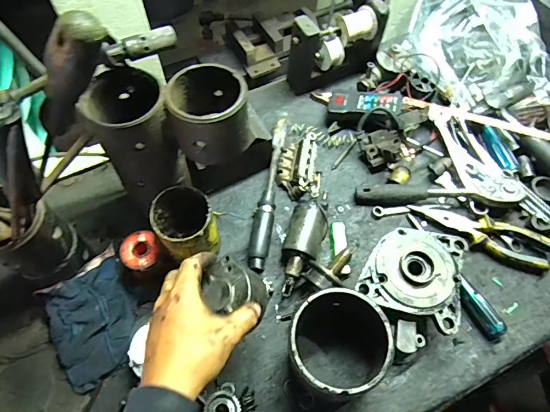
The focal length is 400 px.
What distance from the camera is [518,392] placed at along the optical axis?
4.258 feet

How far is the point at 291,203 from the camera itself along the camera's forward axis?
0.625 metres

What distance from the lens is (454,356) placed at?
0.527 metres

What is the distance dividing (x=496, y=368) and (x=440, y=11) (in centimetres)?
59.3

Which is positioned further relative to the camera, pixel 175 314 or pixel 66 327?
pixel 66 327

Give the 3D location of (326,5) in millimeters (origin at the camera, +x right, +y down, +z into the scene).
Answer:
(147, -577, 1134)

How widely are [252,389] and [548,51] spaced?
69.8 cm

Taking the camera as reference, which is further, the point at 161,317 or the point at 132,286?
the point at 132,286

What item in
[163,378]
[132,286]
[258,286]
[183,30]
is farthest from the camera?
[183,30]

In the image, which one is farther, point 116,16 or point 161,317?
point 116,16

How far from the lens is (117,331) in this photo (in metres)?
0.519

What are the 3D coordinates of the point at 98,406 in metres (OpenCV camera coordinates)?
(-0.219, 0.249, 0.501)

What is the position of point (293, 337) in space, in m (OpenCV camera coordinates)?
(0.020, 0.141, 0.434)

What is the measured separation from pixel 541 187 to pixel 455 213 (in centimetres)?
16.3

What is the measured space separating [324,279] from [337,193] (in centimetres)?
16.9

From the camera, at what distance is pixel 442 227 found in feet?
1.990

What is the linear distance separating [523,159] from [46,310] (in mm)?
736

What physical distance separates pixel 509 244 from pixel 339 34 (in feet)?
1.375

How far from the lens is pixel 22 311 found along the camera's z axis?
1.746ft

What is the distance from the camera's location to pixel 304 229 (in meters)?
0.553

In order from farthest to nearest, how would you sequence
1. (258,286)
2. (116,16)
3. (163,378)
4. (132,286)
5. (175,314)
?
(116,16) → (132,286) → (258,286) → (175,314) → (163,378)

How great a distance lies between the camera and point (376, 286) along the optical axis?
1.645ft

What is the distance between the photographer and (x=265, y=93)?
0.726m
